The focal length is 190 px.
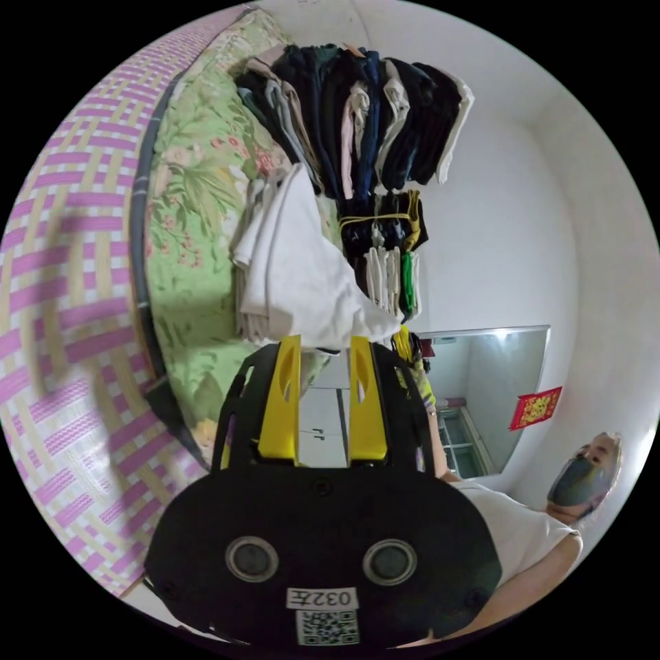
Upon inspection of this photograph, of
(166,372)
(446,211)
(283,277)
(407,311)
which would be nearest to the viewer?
(166,372)

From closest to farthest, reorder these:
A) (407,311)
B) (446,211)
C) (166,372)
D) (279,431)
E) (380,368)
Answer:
(279,431)
(380,368)
(166,372)
(407,311)
(446,211)

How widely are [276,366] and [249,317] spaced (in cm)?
11.9

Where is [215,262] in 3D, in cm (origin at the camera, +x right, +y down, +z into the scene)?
(-11.9, -7.6, 17.0)

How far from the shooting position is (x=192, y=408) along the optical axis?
6.04 inches

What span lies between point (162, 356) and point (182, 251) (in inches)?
3.95

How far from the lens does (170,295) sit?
138 mm

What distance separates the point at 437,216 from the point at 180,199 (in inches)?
69.48

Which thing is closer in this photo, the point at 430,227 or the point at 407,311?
the point at 407,311

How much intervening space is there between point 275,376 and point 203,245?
16.5cm

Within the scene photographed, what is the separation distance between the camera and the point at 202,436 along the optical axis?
16.2 centimetres

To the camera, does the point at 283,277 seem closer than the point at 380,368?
No

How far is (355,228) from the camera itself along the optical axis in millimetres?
725

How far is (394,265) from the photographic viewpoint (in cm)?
65.3

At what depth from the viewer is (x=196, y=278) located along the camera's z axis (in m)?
0.155

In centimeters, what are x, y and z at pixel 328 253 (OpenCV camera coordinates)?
(-0.5, -17.5, 38.3)

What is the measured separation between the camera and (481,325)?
130.7 centimetres

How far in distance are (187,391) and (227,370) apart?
0.157 feet

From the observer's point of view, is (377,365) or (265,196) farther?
(265,196)

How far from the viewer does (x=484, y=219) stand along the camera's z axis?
43.37 inches

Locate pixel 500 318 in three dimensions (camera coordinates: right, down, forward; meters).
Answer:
(1.387, -0.153, 1.217)

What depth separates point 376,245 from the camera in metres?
0.754

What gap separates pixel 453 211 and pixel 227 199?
175.6cm
